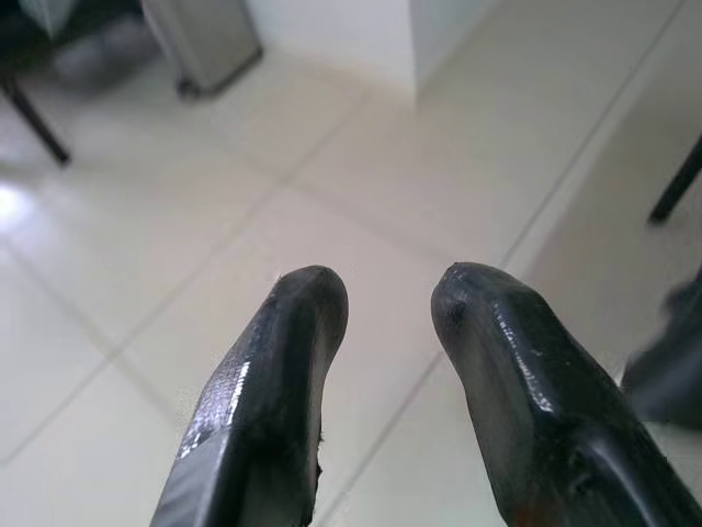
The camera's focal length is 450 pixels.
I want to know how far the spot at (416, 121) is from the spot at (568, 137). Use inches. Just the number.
12.5
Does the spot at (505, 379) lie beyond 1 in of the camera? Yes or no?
Yes
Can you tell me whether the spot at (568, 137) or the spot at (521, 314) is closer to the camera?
spot at (521, 314)
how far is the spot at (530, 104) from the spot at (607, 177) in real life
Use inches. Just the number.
9.2
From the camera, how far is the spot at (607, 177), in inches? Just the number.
33.5
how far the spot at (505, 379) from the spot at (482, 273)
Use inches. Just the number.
1.0
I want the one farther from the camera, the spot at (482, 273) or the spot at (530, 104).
spot at (530, 104)
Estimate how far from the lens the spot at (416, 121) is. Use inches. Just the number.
39.4
